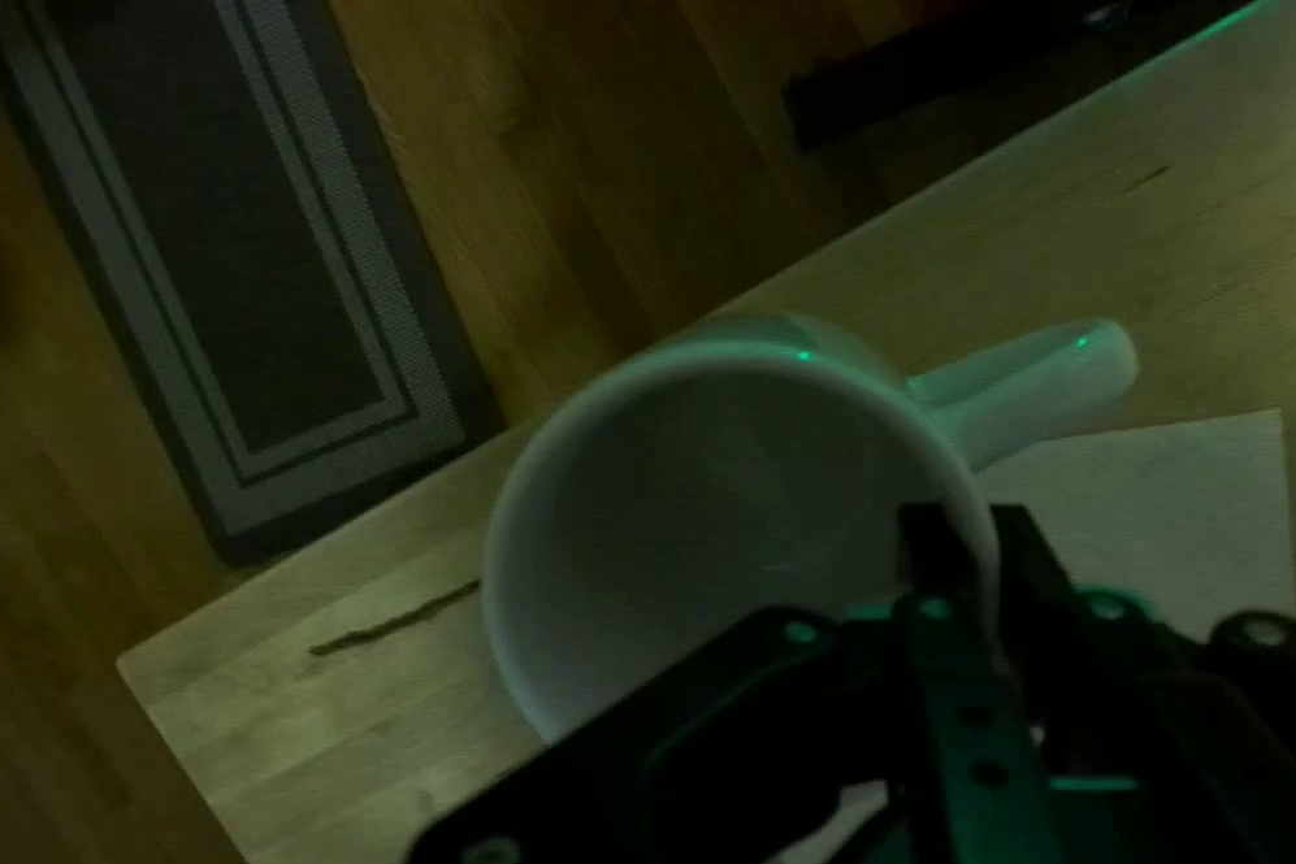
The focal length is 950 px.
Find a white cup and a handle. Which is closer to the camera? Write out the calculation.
White cup: at (712, 478), depth ~ 20.4 cm
Handle: at (1031, 387), depth ~ 17.5 cm
Comparison: 17.5 < 20.4
Closer: handle
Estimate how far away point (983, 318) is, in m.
0.290
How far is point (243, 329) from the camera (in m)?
1.309
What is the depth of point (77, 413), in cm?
138.4
